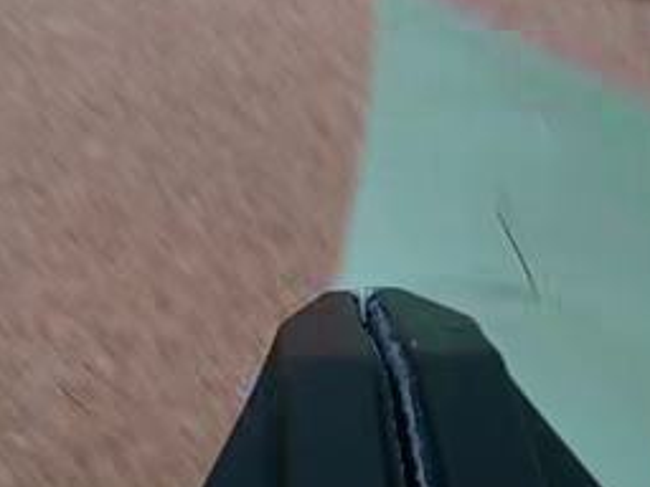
Q1. Distance of the spot at pixel (295, 6) from the lens?
A1. Approx. 21.5 centimeters.

Q2. Compare the spot at pixel (300, 36) with the spot at pixel (234, 282): which one is closer to the camera?
A2. The spot at pixel (234, 282).

Q3. Tell me the distance between the camera and the spot at pixel (201, 336).
A3. Approx. 15.2 centimeters.

Q4. How far does the camera sit from the spot at pixel (176, 325)?
A4. Approx. 15.3 centimeters.

Q5. i need the depth for the spot at pixel (186, 402)
A5. Approx. 14.3 centimeters.

Q6. I want to know how far the spot at pixel (300, 36) is from the spot at pixel (186, 402).
A6. Approx. 9.2 centimeters.

Q7. How far away from the viewer does the spot at pixel (493, 244) sit?
A7. Approx. 13.1 centimeters.

